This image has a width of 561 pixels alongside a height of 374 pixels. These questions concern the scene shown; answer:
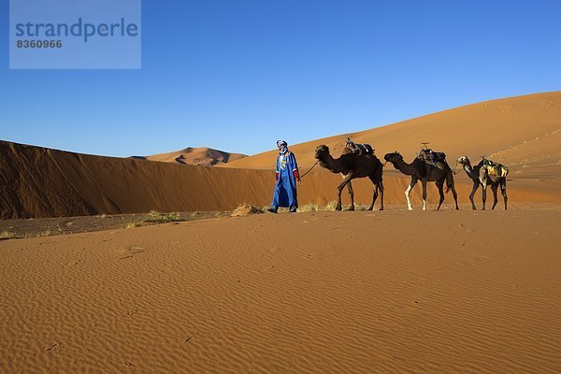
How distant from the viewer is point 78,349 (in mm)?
3576

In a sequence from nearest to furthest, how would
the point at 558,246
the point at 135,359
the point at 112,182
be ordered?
1. the point at 135,359
2. the point at 558,246
3. the point at 112,182

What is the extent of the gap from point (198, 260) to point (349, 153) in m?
8.28

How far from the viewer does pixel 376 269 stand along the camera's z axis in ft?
18.4

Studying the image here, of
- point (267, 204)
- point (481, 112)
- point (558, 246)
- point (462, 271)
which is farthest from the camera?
point (481, 112)

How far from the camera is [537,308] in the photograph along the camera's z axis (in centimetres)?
430

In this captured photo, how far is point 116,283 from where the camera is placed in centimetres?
529

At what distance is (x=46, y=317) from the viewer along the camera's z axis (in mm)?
4281

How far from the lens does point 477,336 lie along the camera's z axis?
3.66 m

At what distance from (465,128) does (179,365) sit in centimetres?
6872

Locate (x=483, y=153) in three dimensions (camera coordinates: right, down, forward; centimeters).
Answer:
(2247, -367, 5125)

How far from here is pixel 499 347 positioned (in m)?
3.46

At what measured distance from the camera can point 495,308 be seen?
14.1 feet

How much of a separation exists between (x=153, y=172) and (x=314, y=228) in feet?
71.9

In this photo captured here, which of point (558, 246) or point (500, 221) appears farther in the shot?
point (500, 221)

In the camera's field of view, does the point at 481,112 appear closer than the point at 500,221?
No

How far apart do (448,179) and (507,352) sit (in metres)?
14.4

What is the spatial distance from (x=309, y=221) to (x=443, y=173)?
29.1 feet

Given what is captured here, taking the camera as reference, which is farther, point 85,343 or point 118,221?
point 118,221

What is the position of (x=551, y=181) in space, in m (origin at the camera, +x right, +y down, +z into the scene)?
(18.56, -0.35, 31.81)

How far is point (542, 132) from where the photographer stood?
54.4 metres

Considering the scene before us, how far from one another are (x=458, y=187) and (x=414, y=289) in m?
28.8

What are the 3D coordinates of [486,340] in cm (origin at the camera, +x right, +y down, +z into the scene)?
(159, 118, 357)
